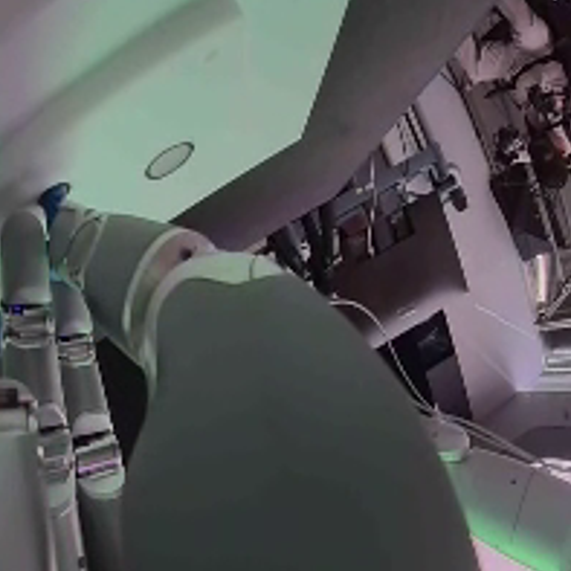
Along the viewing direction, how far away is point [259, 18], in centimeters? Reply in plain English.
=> From the lens, point [259, 18] is about 11.7 cm away.
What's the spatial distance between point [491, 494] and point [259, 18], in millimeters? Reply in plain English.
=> The direct distance between point [491, 494] and point [259, 18] works out to 478 mm.
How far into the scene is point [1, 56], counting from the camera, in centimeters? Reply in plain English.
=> In this image, the depth of point [1, 56] is roughly 6.2 cm.
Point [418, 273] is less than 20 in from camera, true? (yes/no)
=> no
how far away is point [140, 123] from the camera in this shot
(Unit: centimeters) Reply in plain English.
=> Point [140, 123] lies at roughly 11.5 cm from the camera.
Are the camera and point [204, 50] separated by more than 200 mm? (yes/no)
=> no
